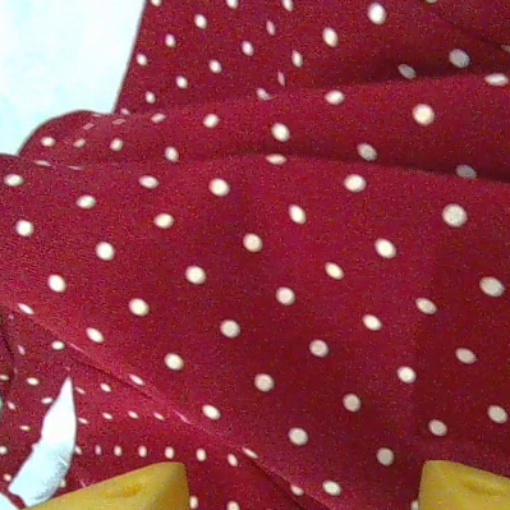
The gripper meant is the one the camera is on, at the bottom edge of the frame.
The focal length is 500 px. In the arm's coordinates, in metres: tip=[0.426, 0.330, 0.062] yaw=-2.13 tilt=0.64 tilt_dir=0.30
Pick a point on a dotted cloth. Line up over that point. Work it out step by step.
Dotted cloth: at (367, 237)
Going straight down, the gripper lands at: (330, 466)
Gap right in the picture ~ 0.008 m
Gap up in the picture ~ 0.047 m
Picture right, in the arm's axes = (cos(yaw), sin(yaw)) = (cos(-2.13), sin(-2.13)) = (-0.531, -0.848)
Picture up, in the arm's axes = (-sin(yaw), cos(yaw)) = (0.848, -0.531)
Move = gap right * picture right + gap up * picture up = 0.008 * (-0.531, -0.848) + 0.047 * (0.848, -0.531) = (0.036, -0.032) m
New position = tip + move = (0.426, 0.330) + (0.036, -0.032) = (0.462, 0.298) m
Length of the move = sqrt(0.036**2 + (-0.032)**2) = 0.048 m
Already lined up (within 0.02 m)? 0.048 >= 0.02, so no
